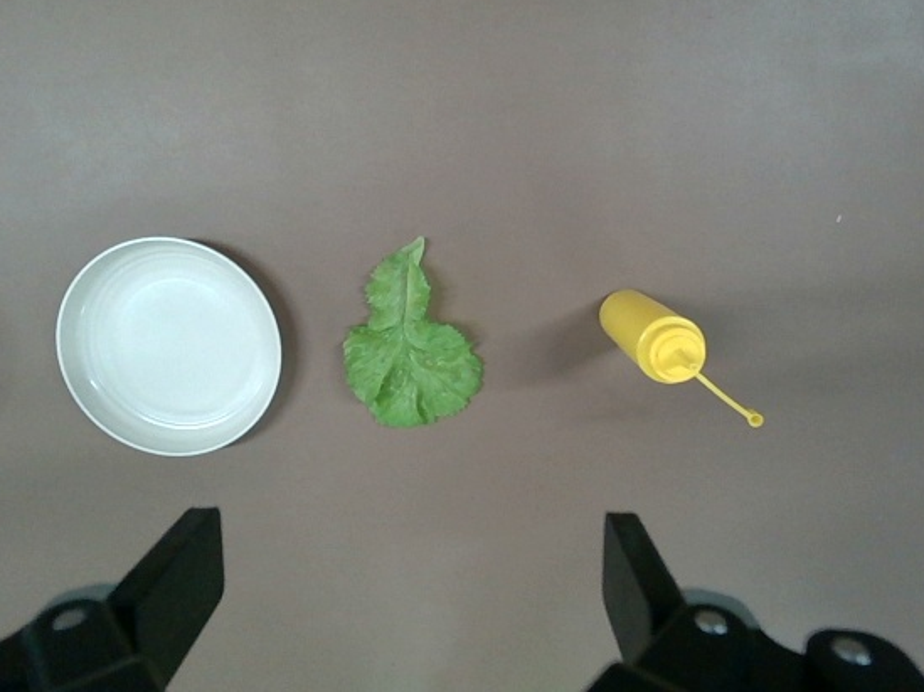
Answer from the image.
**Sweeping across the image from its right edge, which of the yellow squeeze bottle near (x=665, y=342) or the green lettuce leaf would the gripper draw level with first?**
the yellow squeeze bottle

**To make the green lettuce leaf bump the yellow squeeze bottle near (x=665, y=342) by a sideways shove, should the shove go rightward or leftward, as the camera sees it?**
rightward

